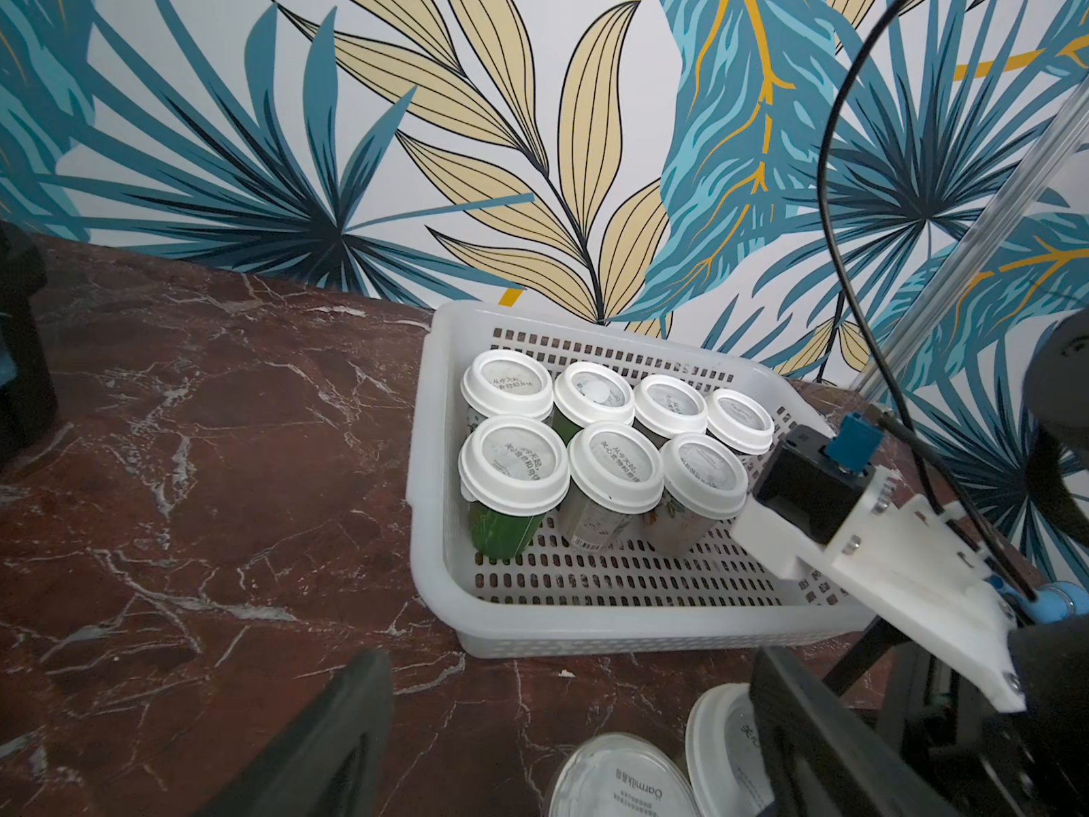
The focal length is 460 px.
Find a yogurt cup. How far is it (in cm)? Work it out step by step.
Pixel: (514, 463)
Endpoints: (513, 417), (513, 556)
Size in the image = 556 - 417 = 139 px
True size ≈ 9.0 cm
Depth = focal length × true size / size in the image = 460 × 9.0 / 139 = 29.8 cm
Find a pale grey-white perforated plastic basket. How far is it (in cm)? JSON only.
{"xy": [587, 594], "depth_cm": 32.8}
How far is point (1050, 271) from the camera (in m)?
0.633
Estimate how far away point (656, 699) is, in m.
0.294
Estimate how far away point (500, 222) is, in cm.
55.3
